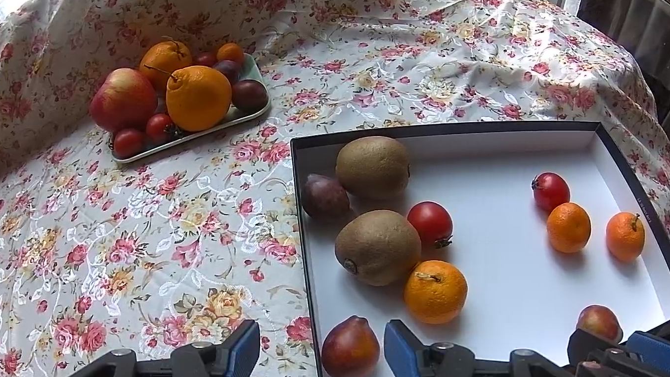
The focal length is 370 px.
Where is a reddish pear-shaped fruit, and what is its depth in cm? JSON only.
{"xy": [350, 353], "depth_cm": 21.3}
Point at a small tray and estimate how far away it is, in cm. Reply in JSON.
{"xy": [233, 115], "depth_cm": 37.4}
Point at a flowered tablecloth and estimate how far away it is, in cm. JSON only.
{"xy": [131, 236], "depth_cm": 29.9}
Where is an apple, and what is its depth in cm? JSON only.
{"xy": [124, 100], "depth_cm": 32.1}
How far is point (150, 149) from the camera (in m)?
0.343
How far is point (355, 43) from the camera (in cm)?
44.8
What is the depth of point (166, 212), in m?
0.311
